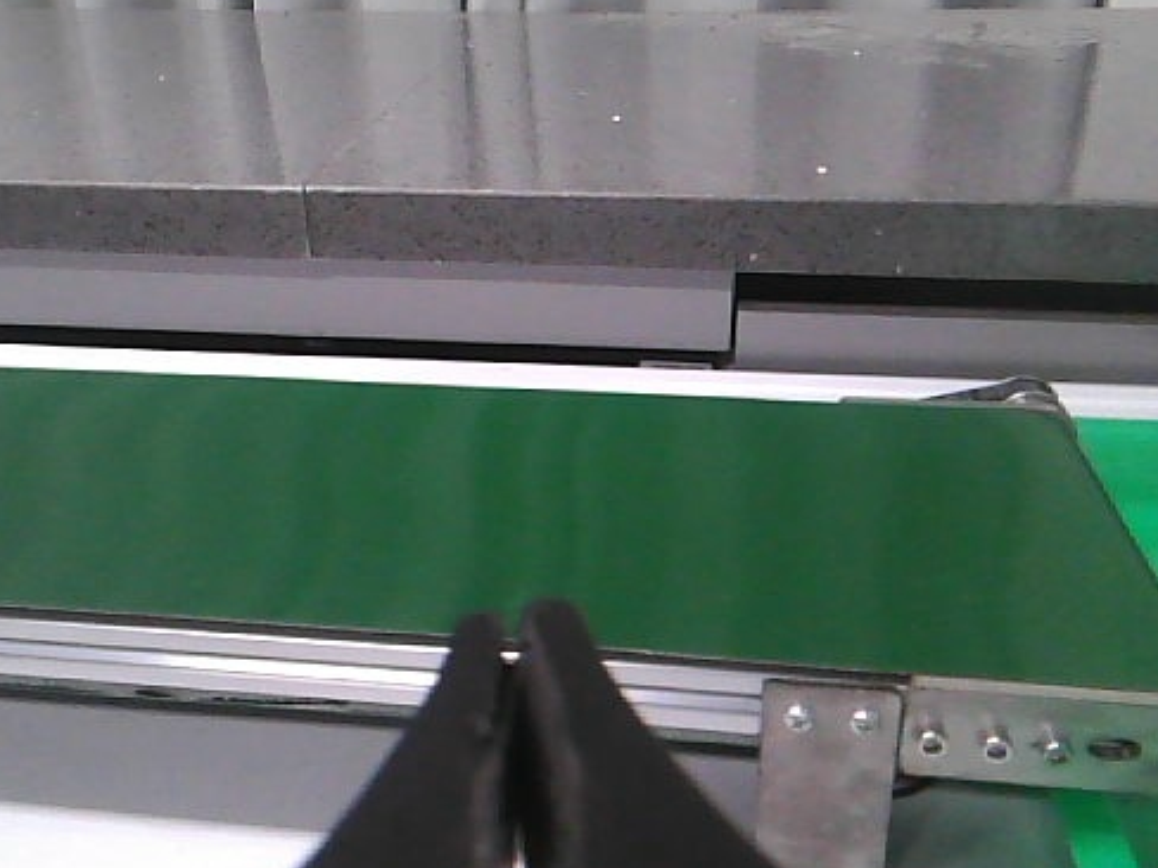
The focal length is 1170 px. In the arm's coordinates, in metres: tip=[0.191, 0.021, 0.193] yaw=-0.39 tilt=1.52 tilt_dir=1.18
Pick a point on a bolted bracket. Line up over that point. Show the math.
Bolted bracket: at (834, 748)
Going straight down, the gripper lands: below the picture
Gap right in the picture ≈ 0.079 m
Gap up in the picture ≈ 0.143 m
Picture right, in the arm's axes = (cos(yaw), sin(yaw)) = (cos(-0.39), sin(-0.39)) = (0.925, -0.380)
Picture up, in the arm's axes = (-sin(yaw), cos(yaw)) = (0.380, 0.925)
Move = gap right × picture right + gap up × picture up = 0.079 × (0.925, -0.380) + 0.143 × (0.380, 0.925) = (0.127, 0.102) m
Target = tip + move = (0.191, 0.021) + (0.127, 0.102) = (0.318, 0.123) m
Distance to move = √(0.127² + 0.102²) = 0.163 m
Already lined up (within 0.02 m)? 0.163 ≥ 0.02, so no
